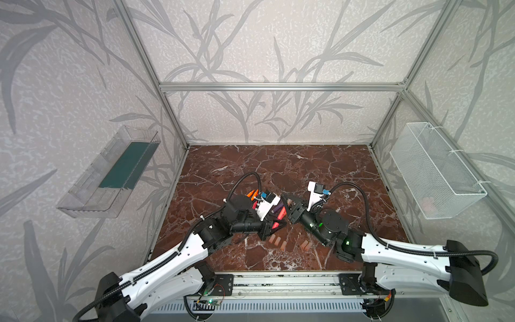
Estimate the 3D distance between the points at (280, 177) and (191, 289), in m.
0.64
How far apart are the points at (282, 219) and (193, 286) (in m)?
0.34
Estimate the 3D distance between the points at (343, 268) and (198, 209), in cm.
69.4
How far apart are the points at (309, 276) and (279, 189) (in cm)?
41.1
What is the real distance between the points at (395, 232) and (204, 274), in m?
0.82
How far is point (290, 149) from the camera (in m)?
1.22
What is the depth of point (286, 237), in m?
0.87
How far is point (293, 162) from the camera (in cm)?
115.4
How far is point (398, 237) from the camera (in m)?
0.87
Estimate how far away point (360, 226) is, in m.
0.91
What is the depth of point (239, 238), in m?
0.87
